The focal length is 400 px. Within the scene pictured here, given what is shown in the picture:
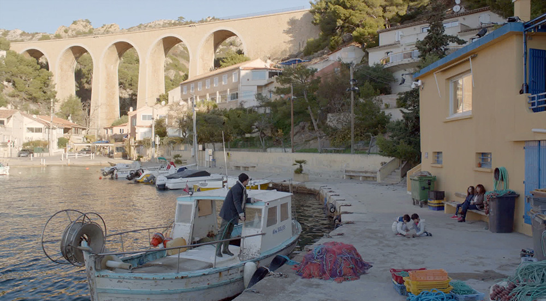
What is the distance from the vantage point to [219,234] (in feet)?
28.5

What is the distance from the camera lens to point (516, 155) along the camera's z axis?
9.89 metres

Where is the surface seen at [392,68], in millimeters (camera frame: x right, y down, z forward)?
(12378, -8469, 41156)

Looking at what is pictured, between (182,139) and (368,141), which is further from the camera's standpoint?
(182,139)

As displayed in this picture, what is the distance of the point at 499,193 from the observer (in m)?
9.95

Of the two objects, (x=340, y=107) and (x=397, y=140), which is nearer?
(x=397, y=140)

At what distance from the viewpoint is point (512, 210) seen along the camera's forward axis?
32.7 feet

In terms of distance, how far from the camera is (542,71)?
993cm

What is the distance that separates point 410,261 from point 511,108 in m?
5.13

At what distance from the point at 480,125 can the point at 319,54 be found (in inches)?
2125

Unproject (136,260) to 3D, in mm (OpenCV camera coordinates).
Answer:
(-2943, 2389, 8570)

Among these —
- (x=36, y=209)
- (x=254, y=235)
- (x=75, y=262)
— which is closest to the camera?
(x=75, y=262)

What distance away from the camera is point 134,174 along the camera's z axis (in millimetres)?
37344

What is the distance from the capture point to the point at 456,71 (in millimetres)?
13242

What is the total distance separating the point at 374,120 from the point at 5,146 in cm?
6278

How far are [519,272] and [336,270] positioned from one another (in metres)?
2.79

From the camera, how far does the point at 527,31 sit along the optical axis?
971cm

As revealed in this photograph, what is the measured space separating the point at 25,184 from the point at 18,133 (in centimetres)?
4537

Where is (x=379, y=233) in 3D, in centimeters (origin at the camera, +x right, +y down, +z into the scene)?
(280, 220, 1048)

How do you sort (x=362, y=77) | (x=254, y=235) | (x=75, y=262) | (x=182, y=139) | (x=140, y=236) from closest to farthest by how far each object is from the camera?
(x=75, y=262) → (x=254, y=235) → (x=140, y=236) → (x=362, y=77) → (x=182, y=139)

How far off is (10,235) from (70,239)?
10.4 metres

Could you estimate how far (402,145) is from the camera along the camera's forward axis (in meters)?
22.5

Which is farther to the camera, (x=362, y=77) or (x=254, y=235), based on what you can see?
(x=362, y=77)
